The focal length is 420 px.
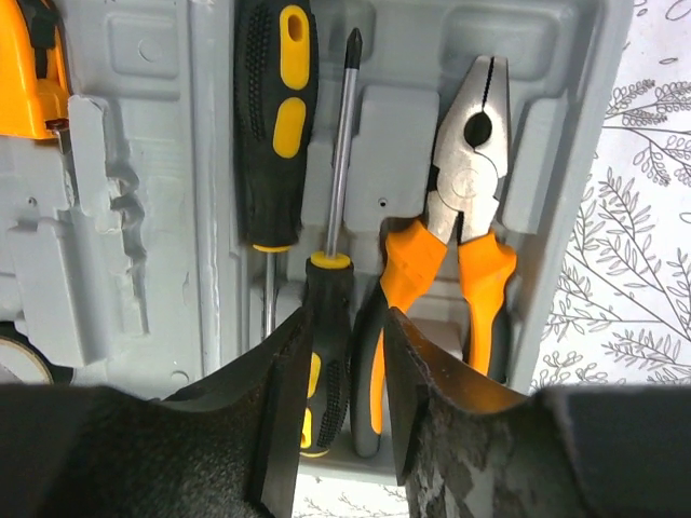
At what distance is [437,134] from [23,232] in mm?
162

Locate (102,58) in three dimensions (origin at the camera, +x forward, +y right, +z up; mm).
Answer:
(147, -87, 72)

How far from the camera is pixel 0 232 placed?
0.533ft

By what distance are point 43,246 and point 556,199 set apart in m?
0.197

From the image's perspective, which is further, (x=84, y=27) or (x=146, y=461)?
(x=84, y=27)

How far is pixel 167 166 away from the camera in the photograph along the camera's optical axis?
0.160m

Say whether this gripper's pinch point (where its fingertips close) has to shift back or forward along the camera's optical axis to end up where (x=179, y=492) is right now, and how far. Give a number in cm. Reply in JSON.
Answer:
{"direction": "back", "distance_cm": 10.4}

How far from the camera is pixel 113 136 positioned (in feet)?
0.501

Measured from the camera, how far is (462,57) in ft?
0.474

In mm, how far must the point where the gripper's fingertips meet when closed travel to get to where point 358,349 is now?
25

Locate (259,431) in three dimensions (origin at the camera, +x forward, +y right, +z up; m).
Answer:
(0.066, -0.014, -0.026)

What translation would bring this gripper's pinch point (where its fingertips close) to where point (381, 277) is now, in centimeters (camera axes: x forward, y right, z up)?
(1.3, 1.3, 1.3)

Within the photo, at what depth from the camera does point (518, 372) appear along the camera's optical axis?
16.5 cm

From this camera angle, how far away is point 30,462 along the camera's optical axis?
3.1cm

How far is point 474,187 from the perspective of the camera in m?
0.147

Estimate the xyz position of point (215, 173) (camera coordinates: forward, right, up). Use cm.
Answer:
(14.7, -4.7, 3.2)

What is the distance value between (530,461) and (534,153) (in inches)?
5.42

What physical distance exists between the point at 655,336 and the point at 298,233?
0.156m

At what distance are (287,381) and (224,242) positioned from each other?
0.254ft

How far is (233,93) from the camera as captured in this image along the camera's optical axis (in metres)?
0.138

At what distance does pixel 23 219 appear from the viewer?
0.538 feet

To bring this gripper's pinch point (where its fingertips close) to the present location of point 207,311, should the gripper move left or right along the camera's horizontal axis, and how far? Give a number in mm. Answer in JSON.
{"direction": "left", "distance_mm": 54}

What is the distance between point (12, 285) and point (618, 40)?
0.785ft

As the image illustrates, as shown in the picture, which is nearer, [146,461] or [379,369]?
[146,461]

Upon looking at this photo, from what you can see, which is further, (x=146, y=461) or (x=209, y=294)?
(x=209, y=294)
